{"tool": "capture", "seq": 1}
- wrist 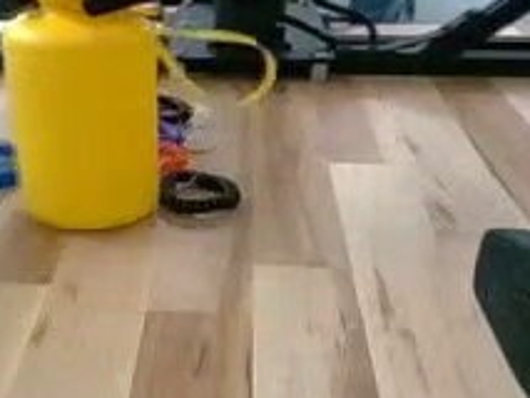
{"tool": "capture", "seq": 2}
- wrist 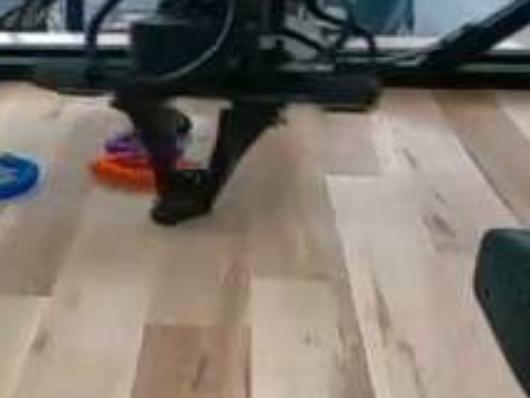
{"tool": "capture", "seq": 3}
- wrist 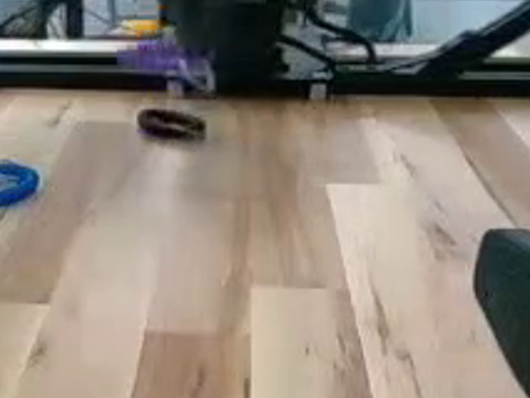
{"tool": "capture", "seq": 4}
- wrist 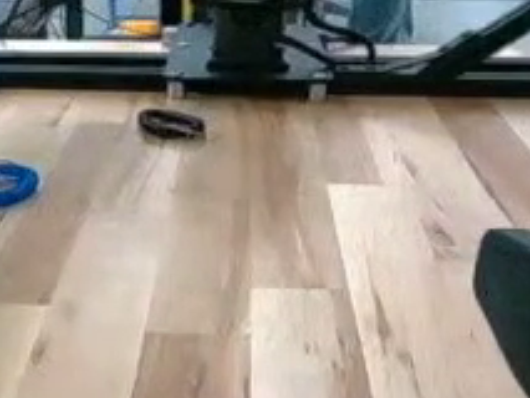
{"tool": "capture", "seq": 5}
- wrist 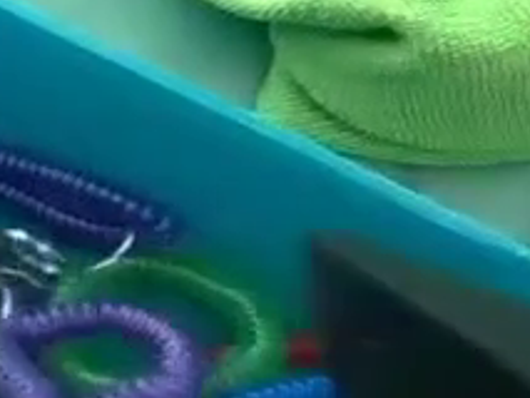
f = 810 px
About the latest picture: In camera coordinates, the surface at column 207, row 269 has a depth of 21.5 centimetres.
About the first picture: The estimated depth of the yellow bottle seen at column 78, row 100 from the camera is 44.5 centimetres.
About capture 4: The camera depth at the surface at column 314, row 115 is 73.3 centimetres.
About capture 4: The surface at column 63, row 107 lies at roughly 71.8 centimetres from the camera.
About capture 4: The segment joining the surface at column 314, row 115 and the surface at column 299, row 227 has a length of 21.0 centimetres.
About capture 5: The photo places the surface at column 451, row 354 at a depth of 8.5 centimetres.
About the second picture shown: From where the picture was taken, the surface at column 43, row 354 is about 39.3 centimetres away.
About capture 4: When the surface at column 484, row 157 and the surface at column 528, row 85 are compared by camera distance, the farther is the surface at column 528, row 85.
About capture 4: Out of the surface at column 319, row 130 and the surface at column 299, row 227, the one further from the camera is the surface at column 319, row 130.
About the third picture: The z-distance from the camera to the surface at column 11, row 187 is 55.8 centimetres.
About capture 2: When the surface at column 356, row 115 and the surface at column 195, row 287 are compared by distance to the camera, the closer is the surface at column 195, row 287.
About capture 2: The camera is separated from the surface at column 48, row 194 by 54.6 centimetres.
